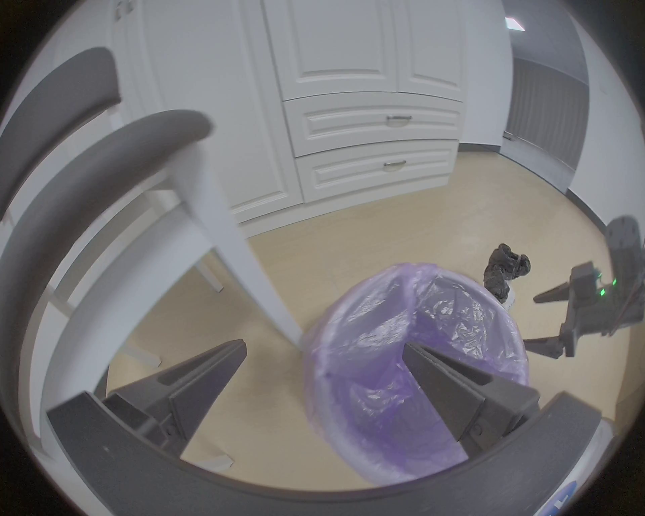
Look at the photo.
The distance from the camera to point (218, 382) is 0.06 metres.
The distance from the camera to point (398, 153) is 0.60 metres.
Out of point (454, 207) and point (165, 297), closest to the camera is point (165, 297).
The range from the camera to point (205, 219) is 0.10 metres.
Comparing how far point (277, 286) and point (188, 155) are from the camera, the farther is point (277, 286).
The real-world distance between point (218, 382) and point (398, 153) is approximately 0.80 metres.
